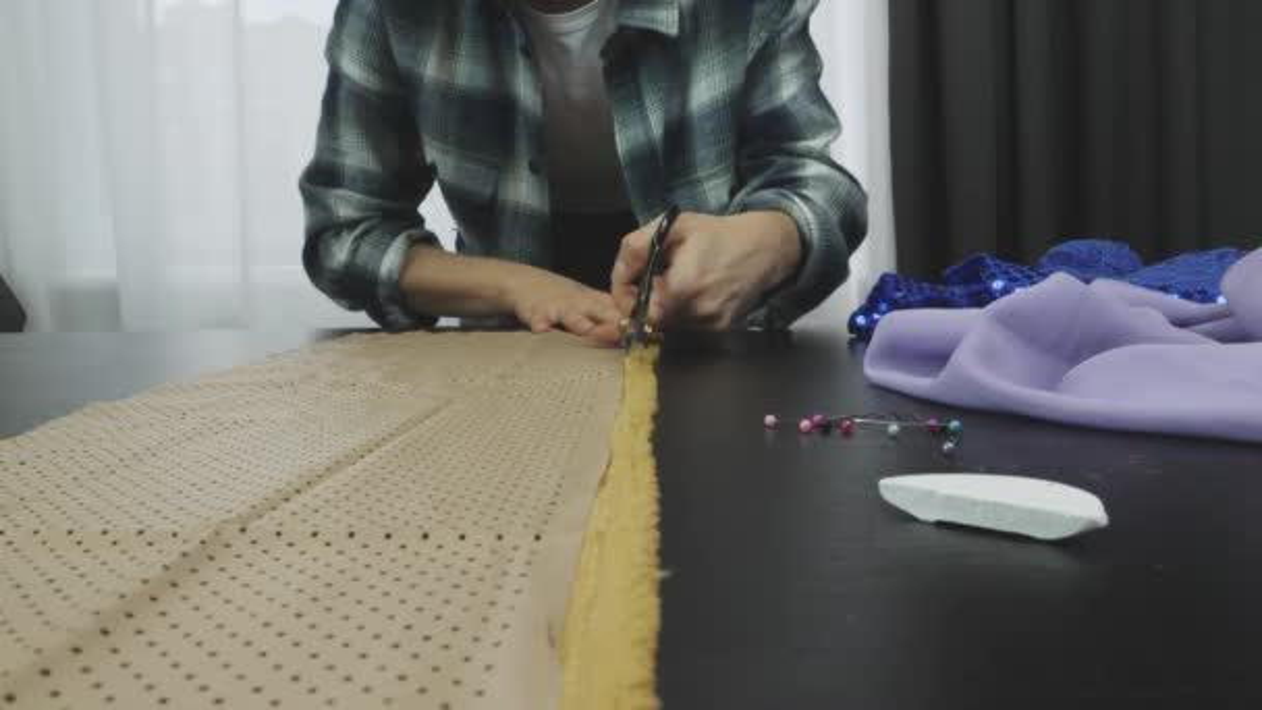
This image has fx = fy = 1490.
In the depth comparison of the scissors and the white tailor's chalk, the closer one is the white tailor's chalk.
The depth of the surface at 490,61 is 127.2 cm.
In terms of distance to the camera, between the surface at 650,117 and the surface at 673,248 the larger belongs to the surface at 650,117.
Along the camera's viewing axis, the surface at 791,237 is 115.4 cm out.
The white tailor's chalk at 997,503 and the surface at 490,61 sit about 81.4 cm from each other.
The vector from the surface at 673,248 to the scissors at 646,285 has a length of 7.4 cm.
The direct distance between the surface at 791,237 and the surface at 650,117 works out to 19.8 cm.
